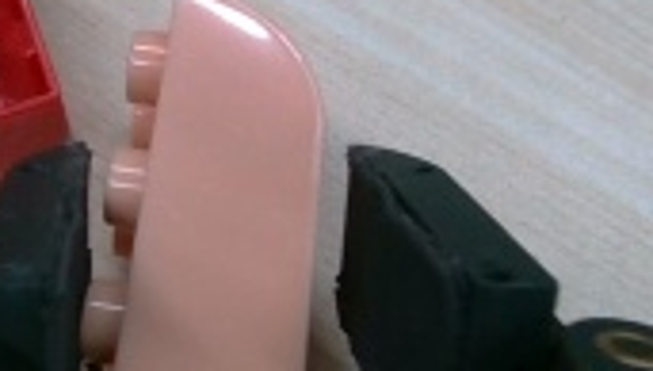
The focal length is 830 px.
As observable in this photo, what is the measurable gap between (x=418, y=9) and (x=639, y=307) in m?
0.06

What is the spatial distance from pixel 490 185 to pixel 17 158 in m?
0.07

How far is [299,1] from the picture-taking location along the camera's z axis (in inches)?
5.42

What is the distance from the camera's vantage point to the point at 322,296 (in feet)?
0.37

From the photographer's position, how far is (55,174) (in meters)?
0.08

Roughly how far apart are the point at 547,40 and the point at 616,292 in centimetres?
4.1

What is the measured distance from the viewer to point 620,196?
0.14 m

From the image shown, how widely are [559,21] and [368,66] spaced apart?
33 millimetres

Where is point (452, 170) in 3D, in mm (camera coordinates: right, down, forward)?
(18, -2, 133)

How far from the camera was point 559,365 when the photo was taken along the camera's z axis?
0.234ft

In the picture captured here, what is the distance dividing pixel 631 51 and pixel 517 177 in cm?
3.0

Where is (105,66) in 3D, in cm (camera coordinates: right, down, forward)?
(-3.5, -1.9, 12.8)

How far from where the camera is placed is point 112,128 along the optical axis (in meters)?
0.12

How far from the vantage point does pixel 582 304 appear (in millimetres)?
129

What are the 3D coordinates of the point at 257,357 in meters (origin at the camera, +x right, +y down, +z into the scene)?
(-0.007, 0.017, 0.084)

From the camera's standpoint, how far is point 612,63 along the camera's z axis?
144 millimetres

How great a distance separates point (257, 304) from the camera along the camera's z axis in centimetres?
8.5
